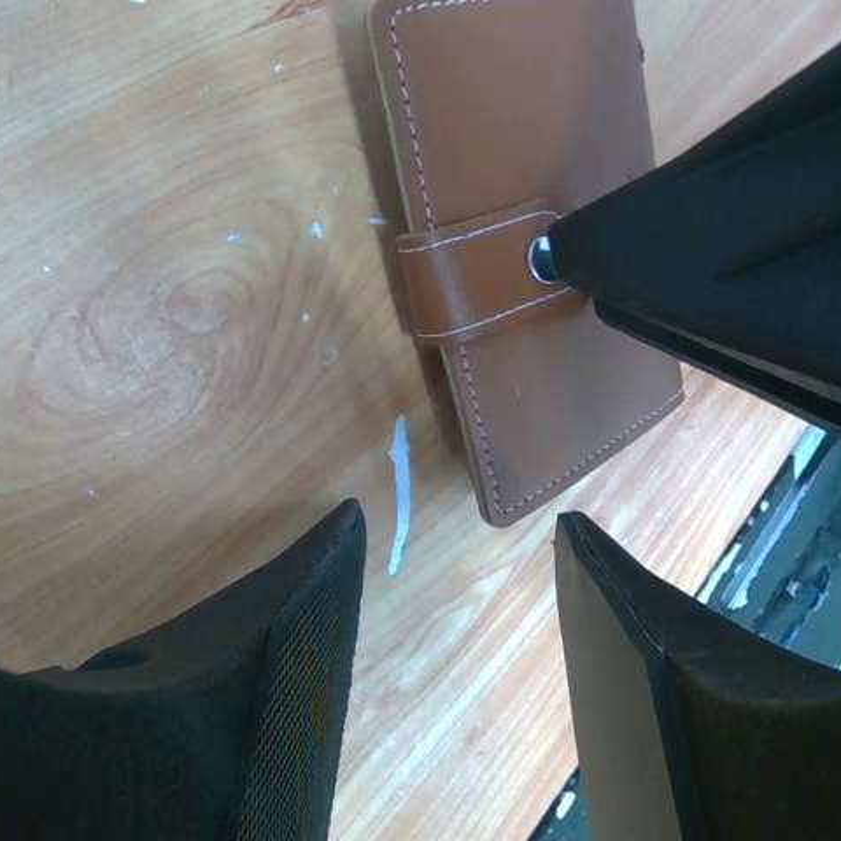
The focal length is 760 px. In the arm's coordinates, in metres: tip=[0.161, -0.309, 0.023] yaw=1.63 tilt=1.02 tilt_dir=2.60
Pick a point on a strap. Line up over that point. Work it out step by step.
Strap: at (475, 293)
Where the gripper would land: (406, 508)
Error right in the image ≈ 0.002 m
Error up in the image ≈ 0.044 m
Image right, in the arm's axes = (cos(yaw), sin(yaw)) = (cos(1.63), sin(1.63)) = (-0.059, 0.998)
Image up, in the arm's axes = (-sin(yaw), cos(yaw)) = (-0.998, -0.059)
Move = error right × image right + error up × image up = 0.002 × (-0.059, 0.998) + 0.044 × (-0.998, -0.059) = (-0.044, -0.001) m
Goal = tip + move = (0.161, -0.309) + (-0.044, -0.001) = (0.117, -0.310) m
Distance to move = √((-0.044)² + (-0.001)²) = 0.044 m
Lined up already (within 0.02 m)? 0.044 ≥ 0.02, so no
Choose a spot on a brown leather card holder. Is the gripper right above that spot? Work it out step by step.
Brown leather card holder: at (510, 74)
Where the gripper would land: (406, 508)
Error right in the image ≈ 0.009 m
Error up in the image ≈ 0.087 m
Image right, in the arm's axes = (cos(yaw), sin(yaw)) = (cos(1.63), sin(1.63)) = (-0.059, 0.998)
Image up, in the arm's axes = (-sin(yaw), cos(yaw)) = (-0.998, -0.059)
Move = error right × image right + error up × image up = 0.009 × (-0.059, 0.998) + 0.087 × (-0.998, -0.059) = (-0.087, 0.004) m
Goal = tip + move = (0.161, -0.309) + (-0.087, 0.004) = (0.074, -0.305) m
Distance to move = √((-0.087)² + 0.004²) = 0.087 m
Lined up (within 0.02 m)? 0.087 ≥ 0.02, so no
